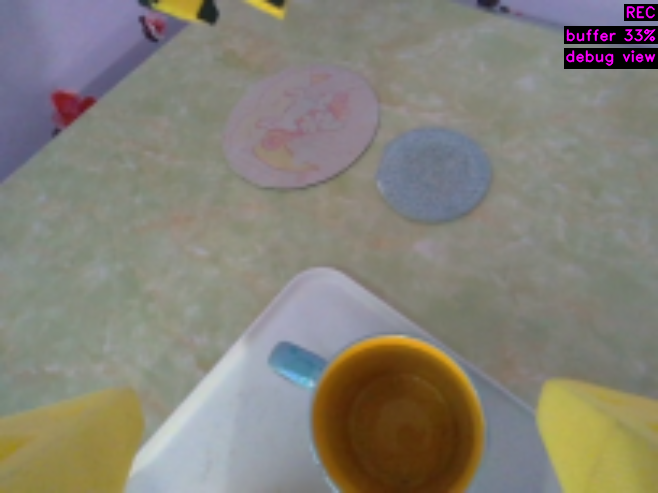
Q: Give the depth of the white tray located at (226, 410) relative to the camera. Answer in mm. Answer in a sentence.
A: The distance between the camera and the white tray located at (226, 410) comes out to 318mm.
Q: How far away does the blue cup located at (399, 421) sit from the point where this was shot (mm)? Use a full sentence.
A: The camera is separated from the blue cup located at (399, 421) by 286mm.
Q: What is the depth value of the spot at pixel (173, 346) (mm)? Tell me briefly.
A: The depth of the spot at pixel (173, 346) is 355mm.
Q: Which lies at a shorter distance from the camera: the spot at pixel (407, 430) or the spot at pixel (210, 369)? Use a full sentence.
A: For the spot at pixel (407, 430) versus the spot at pixel (210, 369), closer to the camera is the spot at pixel (407, 430).
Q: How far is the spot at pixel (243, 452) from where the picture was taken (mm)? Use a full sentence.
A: The camera sees the spot at pixel (243, 452) at a depth of 302mm.
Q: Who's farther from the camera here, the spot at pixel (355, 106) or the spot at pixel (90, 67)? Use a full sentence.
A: Measured from the camera, the farther of the spot at pixel (355, 106) and the spot at pixel (90, 67) is the spot at pixel (90, 67).
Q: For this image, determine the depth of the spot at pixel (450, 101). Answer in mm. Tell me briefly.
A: The depth of the spot at pixel (450, 101) is 423mm.
